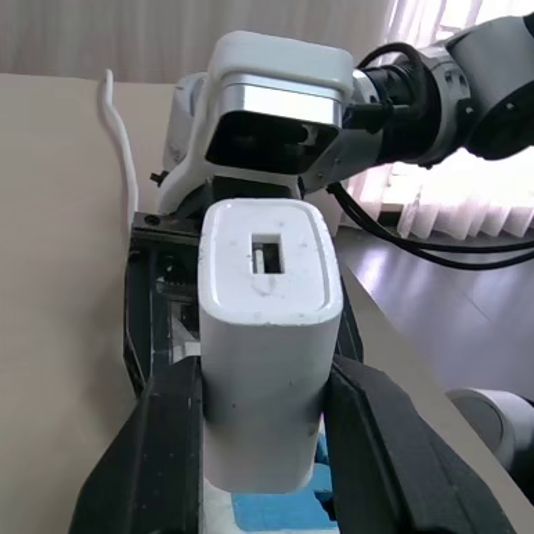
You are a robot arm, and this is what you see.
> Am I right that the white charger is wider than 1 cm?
Yes.
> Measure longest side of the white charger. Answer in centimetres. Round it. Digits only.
6
